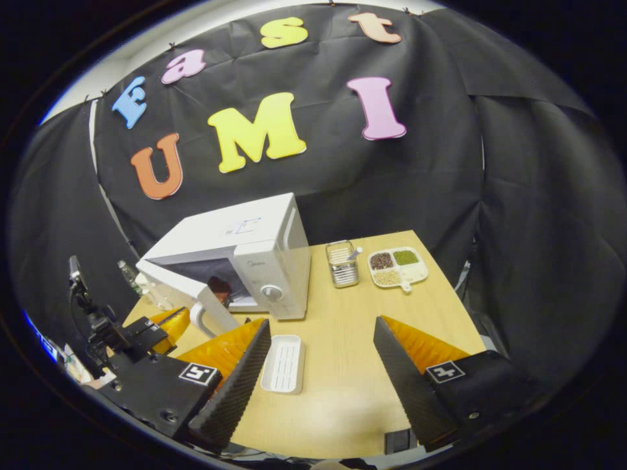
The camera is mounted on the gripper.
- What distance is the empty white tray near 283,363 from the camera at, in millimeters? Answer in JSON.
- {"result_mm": 362}
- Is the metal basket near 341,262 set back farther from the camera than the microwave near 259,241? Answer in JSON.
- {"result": true}
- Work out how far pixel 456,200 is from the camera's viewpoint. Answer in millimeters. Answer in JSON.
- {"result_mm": 741}
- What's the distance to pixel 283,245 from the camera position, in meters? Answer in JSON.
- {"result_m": 0.424}
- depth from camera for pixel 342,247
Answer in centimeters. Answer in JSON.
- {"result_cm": 61.7}
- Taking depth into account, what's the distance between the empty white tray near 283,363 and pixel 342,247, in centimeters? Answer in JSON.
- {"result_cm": 39.9}
